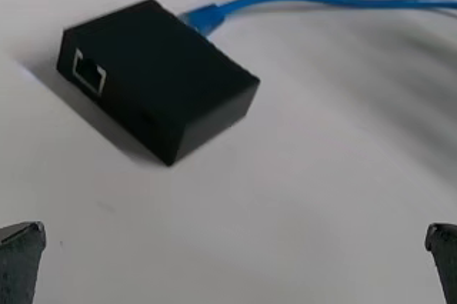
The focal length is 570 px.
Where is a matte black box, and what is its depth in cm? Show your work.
Location: (159, 77)
Opposite edges: (93, 20), (221, 130)
Span in the image = sqrt((221 - 93)**2 + (130 - 20)**2) = 169 px
Actual span ~ 5.7 cm
Distance from the camera = focal length * actual span / span in the image = 570 * 5.7 / 169 = 19.2 cm
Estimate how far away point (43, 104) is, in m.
0.185
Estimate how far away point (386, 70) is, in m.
0.256
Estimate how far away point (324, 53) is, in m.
0.248
